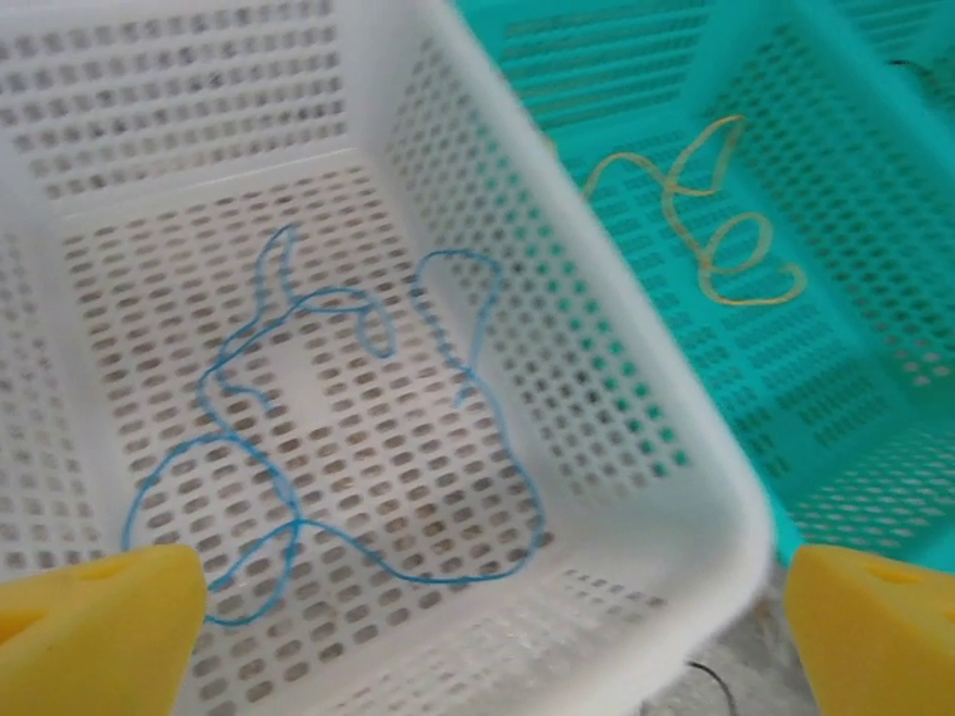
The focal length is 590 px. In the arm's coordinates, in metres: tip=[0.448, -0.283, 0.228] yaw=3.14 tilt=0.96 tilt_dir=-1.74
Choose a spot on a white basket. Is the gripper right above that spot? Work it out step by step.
White basket: at (657, 500)
Spot straight below the gripper: (394, 640)
Gap right in the picture ≈ 0.101 m
Gap up in the picture ≈ 0.052 m
Picture right, in the arm's axes = (cos(yaw), sin(yaw)) = (cos(3.14), sin(3.14)) = (-1.000, 0.002)
Picture up, in the arm's axes = (-sin(yaw), cos(yaw)) = (-0.002, -1.000)
Move = gap right * picture right + gap up * picture up = 0.101 * (-1.000, 0.002) + 0.052 * (-0.002, -1.000) = (-0.101, -0.052) m
Goal = tip + move = (0.448, -0.283) + (-0.101, -0.052) = (0.347, -0.335) m
Distance to move = sqrt((-0.101)^2 + (-0.052)^2) = 0.114 m
Lined up (within 0.02 m)? 0.114 >= 0.02, so no
